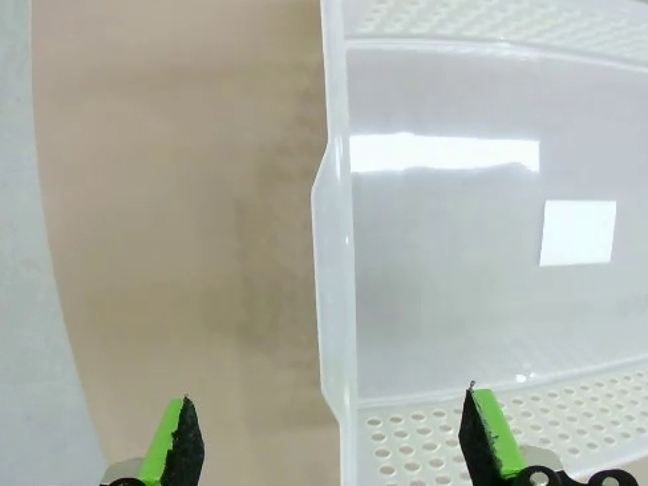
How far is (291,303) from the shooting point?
0.23m

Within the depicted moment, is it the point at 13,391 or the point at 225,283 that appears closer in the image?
the point at 225,283

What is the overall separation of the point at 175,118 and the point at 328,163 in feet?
0.32

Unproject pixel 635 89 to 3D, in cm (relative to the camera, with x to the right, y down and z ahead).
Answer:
(17.4, -8.9, 22.3)

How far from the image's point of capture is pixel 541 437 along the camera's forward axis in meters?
0.22

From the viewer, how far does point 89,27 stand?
0.631 feet

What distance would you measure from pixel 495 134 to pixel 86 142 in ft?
0.64

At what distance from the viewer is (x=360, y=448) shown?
0.729 feet

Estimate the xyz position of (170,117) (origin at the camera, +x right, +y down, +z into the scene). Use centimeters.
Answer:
(-6.9, -5.8, 20.7)

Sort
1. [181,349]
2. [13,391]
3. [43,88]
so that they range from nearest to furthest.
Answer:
[43,88], [181,349], [13,391]

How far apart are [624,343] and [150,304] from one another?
28.4 centimetres

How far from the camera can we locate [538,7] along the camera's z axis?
6.00 inches

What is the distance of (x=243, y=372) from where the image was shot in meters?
0.24

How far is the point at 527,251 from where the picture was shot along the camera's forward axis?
9.42 inches

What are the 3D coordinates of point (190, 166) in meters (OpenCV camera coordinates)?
(-0.061, -0.036, 0.214)

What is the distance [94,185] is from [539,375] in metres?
0.27

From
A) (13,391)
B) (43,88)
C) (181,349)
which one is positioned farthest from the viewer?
(13,391)

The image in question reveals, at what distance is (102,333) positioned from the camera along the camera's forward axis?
229mm

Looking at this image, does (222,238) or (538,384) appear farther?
(538,384)

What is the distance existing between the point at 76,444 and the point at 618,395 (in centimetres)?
149.3

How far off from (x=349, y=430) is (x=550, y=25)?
0.19 meters

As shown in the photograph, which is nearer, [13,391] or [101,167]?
[101,167]

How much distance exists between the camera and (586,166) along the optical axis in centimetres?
23.1
